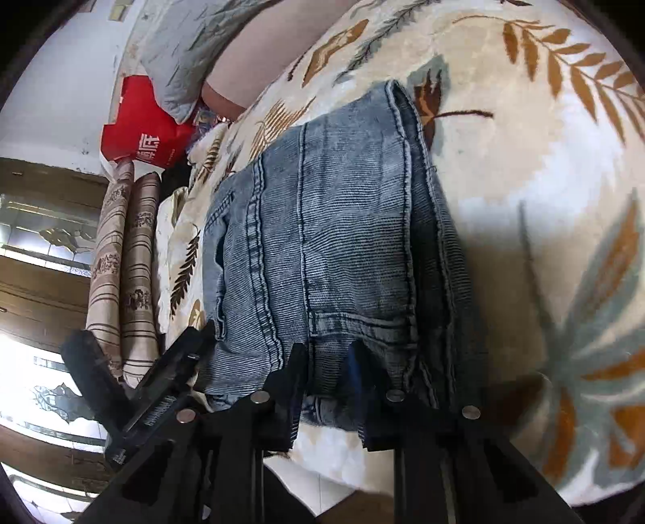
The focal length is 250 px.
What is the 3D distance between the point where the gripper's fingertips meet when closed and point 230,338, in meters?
0.08

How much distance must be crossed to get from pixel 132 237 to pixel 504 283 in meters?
0.85

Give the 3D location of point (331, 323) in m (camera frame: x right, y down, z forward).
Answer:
(0.002, 0.019, 0.119)

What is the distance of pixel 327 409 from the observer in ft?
0.39

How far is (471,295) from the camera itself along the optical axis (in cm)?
9.1

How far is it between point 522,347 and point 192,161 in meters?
0.95

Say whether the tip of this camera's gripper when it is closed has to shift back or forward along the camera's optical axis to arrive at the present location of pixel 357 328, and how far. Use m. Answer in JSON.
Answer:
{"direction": "back", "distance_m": 0.020}

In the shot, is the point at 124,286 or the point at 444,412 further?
the point at 124,286

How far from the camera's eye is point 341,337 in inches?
4.59

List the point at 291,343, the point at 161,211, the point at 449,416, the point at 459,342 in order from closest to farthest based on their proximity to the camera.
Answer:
1. the point at 449,416
2. the point at 459,342
3. the point at 291,343
4. the point at 161,211

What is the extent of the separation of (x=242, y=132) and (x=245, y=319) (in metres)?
0.46

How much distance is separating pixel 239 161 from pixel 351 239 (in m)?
0.38

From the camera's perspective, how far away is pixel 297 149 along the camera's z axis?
13.0cm

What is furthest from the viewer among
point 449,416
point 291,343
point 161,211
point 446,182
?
point 161,211

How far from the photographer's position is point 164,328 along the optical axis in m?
0.56

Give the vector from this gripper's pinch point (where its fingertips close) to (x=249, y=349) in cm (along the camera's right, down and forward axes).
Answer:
(-5.2, 0.7, 2.5)

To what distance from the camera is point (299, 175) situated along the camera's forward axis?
0.13 metres

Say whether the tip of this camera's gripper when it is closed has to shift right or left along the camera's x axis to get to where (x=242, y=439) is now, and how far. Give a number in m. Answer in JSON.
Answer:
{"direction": "left", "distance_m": 0.024}

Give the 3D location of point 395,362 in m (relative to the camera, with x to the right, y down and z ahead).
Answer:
(0.028, 0.032, 0.094)

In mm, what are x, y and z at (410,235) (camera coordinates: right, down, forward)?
(34, -19, 93)

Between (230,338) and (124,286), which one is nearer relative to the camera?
(230,338)

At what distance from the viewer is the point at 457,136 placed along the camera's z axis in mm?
105

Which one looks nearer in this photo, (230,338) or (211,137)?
(230,338)

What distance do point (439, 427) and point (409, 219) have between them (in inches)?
3.03

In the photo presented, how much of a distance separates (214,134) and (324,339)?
763mm

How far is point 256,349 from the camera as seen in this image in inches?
5.89

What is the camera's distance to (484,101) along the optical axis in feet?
0.30
